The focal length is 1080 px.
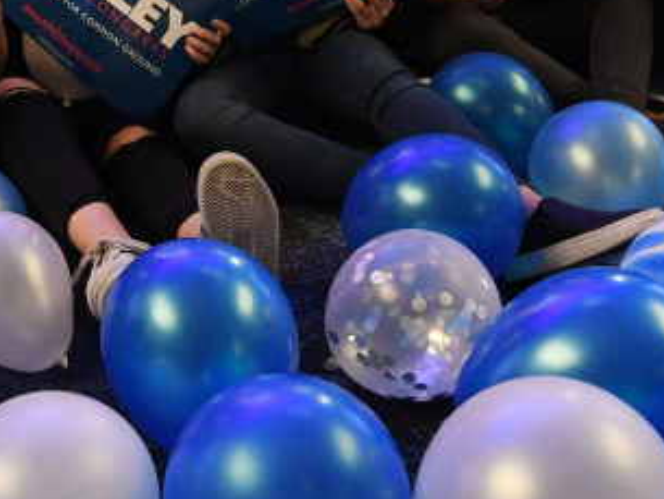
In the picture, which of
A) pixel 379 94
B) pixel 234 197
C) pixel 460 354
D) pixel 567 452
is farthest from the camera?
pixel 379 94

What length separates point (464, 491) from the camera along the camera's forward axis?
84 centimetres

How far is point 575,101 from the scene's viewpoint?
2128mm

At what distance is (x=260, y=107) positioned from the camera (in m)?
1.90

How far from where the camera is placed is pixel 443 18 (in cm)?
220

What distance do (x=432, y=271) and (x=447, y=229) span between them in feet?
0.85

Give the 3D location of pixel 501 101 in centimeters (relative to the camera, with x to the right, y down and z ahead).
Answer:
(30, -26, 195)

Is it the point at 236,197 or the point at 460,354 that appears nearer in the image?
the point at 460,354

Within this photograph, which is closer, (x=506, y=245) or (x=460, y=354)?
(x=460, y=354)

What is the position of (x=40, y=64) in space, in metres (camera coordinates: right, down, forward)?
(-0.51, -0.33, 1.85)

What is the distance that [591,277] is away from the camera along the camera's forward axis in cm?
110

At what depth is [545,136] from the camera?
1778 mm

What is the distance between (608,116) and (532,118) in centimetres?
23

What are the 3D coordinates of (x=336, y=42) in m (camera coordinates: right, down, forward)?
(0.01, -0.38, 1.96)

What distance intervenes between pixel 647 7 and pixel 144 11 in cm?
105

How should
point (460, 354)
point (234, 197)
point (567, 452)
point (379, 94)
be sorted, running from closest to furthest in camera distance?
point (567, 452)
point (460, 354)
point (234, 197)
point (379, 94)

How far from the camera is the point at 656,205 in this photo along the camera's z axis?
1.80 metres

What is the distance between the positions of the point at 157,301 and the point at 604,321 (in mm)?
447

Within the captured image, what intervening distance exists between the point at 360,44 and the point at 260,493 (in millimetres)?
1223

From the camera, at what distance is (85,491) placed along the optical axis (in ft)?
2.90

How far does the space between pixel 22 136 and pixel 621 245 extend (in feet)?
3.08

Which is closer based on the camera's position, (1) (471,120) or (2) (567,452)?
(2) (567,452)

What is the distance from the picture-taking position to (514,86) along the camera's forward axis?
1.95 meters
